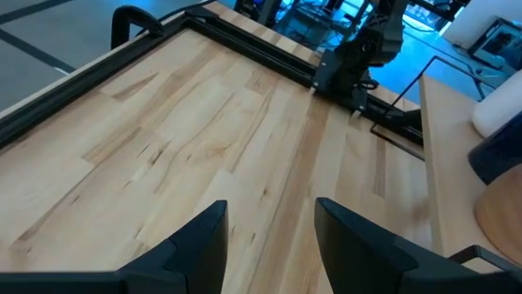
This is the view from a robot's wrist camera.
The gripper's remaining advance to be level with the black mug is 9.4 inches.
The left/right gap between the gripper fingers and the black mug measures 11.8 inches to the right.
